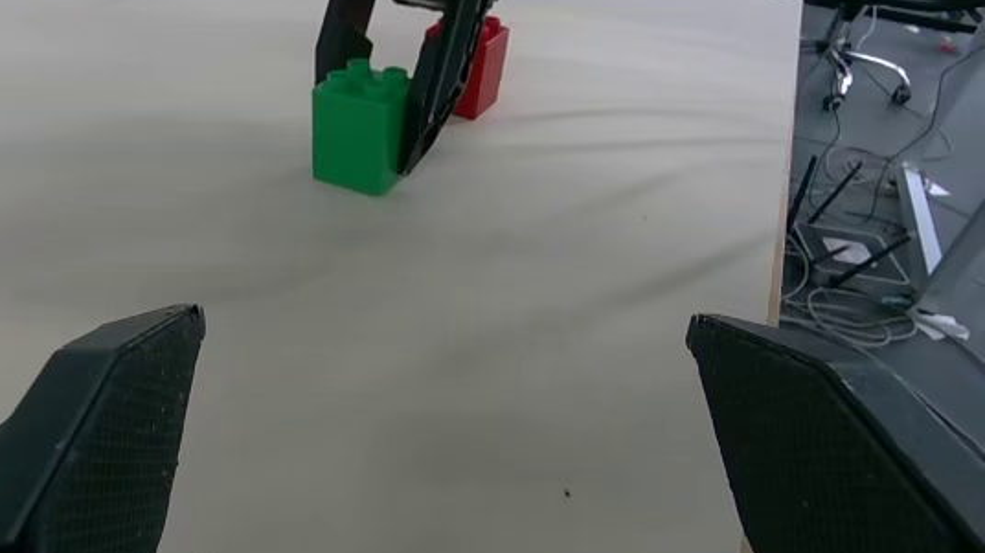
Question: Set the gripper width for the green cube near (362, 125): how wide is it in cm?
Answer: 3.4 centimetres

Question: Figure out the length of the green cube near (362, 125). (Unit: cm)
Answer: 5.0 centimetres

